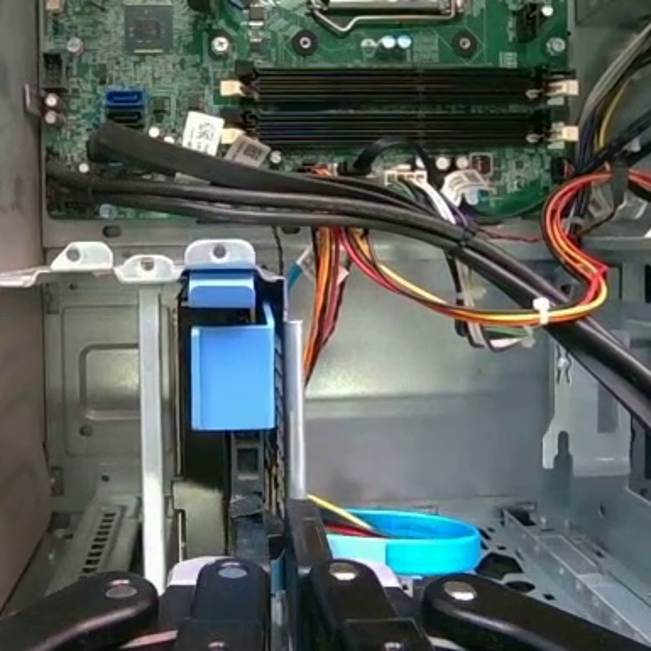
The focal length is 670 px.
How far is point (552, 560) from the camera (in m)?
0.276
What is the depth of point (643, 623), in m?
0.231
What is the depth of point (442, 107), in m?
0.308
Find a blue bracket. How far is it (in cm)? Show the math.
Position in the image: (232, 357)
Endpoints: (230, 272), (235, 430)
Span in pixels = √((235 - 230)² + (430 - 272)²) = 158 px
Real span ≈ 4.0 cm
Depth = focal length × real span / span in pixels = 670 × 4.0 / 158 = 17.0 cm
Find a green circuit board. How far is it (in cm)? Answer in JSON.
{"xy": [97, 48], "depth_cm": 30.4}
